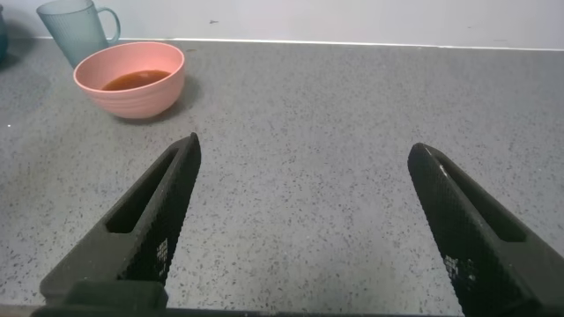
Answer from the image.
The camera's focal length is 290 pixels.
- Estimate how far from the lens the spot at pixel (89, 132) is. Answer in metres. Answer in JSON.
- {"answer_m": 0.411}
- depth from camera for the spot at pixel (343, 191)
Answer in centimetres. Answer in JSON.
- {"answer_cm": 32.9}
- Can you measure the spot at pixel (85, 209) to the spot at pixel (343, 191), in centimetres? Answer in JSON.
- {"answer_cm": 28.9}
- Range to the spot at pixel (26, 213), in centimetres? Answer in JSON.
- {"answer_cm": 30.9}
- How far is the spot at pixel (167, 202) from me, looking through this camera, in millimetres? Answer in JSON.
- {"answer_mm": 89}
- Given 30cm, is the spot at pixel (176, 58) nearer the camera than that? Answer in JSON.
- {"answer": false}
